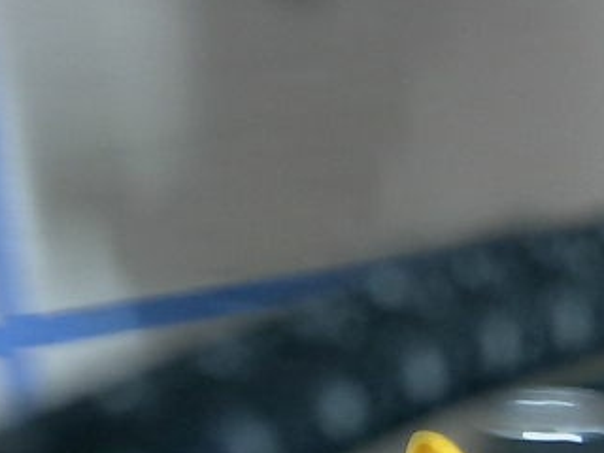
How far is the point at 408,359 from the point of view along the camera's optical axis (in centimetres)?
20.5

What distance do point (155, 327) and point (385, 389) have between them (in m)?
0.09

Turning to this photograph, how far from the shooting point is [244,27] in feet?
0.79

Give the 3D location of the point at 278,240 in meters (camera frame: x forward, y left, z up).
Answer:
(0.256, 0.007, -0.004)

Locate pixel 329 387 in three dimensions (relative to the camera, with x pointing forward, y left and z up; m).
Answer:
(0.181, -0.005, -0.033)

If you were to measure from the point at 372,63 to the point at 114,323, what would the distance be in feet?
0.34

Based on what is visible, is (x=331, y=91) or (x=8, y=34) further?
(x=331, y=91)

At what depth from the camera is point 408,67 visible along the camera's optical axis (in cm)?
25.3

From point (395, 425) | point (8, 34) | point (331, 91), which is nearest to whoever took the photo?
point (395, 425)

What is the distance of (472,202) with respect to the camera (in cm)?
26.6

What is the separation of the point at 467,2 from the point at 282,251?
87 mm

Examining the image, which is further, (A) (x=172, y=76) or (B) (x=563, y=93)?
(B) (x=563, y=93)

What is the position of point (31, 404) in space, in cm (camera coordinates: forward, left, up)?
(25.1, 8.0, -5.3)

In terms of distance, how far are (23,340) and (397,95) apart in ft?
0.42

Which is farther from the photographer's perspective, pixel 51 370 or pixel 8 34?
pixel 51 370

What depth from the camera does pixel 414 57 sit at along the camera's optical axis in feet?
0.83

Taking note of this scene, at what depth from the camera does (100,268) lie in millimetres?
247

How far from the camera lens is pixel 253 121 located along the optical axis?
0.25 metres

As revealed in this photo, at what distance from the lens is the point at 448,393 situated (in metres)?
0.22

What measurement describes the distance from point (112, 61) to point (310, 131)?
5.9 centimetres

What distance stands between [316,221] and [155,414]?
0.11 metres

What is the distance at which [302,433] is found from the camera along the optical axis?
17.2 centimetres

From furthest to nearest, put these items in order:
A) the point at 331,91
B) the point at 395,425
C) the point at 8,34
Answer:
the point at 331,91 → the point at 8,34 → the point at 395,425
